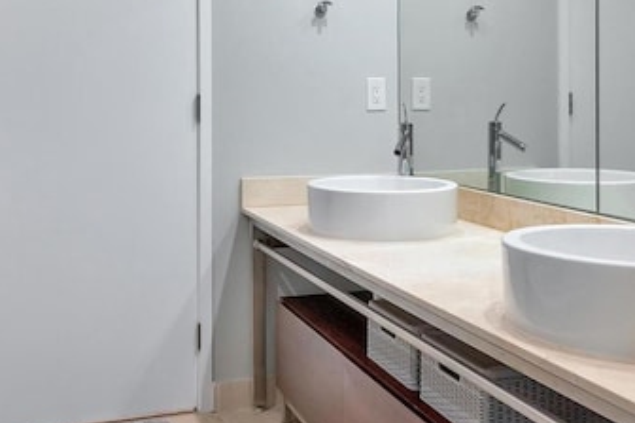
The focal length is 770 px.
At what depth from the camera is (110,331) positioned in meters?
2.55

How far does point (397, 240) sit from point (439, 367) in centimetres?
51

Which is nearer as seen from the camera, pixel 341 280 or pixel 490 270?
pixel 490 270

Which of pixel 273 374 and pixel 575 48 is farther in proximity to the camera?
pixel 273 374

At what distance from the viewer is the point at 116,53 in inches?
96.7

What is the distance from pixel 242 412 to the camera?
275 cm

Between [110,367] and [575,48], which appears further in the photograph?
[110,367]

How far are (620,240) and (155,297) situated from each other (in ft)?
5.10

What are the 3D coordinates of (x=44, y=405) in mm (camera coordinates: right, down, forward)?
(-878, 618, 2504)

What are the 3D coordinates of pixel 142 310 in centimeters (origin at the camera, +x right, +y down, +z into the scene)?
(-59, 33, 259)

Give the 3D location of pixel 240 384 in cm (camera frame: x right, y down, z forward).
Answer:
(-27, 61, 278)

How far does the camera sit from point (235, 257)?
8.93 ft

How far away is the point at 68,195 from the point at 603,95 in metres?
1.62

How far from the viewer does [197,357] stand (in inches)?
106

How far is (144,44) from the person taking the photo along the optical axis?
249cm

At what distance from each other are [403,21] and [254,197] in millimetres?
849

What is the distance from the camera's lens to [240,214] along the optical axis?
8.87 feet

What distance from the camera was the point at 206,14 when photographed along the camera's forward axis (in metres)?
2.55

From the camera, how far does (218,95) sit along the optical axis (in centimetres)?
261

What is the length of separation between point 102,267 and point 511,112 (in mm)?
1381

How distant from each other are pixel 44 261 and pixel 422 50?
4.80 ft
